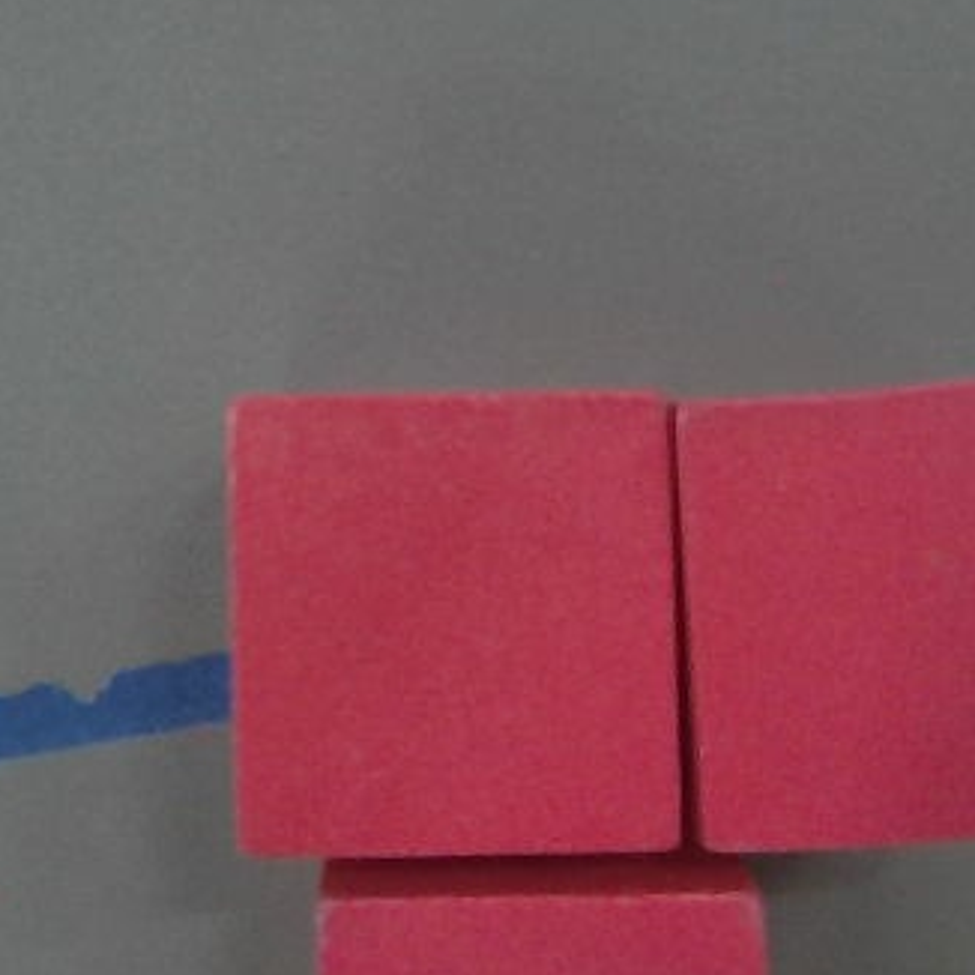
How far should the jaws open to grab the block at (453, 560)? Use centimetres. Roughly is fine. Looks like 5 centimetres.
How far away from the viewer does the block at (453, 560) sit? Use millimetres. 153 millimetres.
